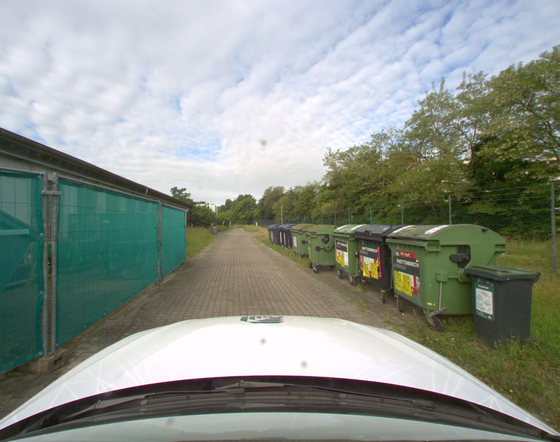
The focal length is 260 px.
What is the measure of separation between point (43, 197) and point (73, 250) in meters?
0.71

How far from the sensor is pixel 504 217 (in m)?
23.6

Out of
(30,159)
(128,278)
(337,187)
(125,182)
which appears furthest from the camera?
(337,187)

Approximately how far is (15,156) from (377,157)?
43.8m

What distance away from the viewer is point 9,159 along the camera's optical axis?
7098mm

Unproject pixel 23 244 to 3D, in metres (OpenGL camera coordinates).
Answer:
(-2.46, -0.22, -2.30)

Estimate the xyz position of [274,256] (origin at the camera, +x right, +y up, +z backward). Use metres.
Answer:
(-0.30, -1.59, -11.74)

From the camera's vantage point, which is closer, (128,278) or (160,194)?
(128,278)

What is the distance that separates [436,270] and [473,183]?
22296 millimetres

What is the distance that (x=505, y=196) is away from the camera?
851 inches

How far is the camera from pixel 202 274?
292 inches

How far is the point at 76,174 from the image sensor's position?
33.2 feet

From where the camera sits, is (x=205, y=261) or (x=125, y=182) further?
(x=125, y=182)

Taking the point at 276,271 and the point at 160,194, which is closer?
the point at 276,271

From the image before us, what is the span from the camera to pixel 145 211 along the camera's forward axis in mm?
5037

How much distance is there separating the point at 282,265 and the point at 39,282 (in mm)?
7360

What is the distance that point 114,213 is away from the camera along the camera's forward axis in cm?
385

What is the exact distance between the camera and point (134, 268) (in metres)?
4.51

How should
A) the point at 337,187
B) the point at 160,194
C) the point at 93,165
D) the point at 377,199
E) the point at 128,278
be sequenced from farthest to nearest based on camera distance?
the point at 337,187 > the point at 377,199 > the point at 160,194 > the point at 93,165 > the point at 128,278

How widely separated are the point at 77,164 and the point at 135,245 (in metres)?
8.03

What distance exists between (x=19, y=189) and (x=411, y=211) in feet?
118

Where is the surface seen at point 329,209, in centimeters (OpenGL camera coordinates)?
(901, 214, -4998)

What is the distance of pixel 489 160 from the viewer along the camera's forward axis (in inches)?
893
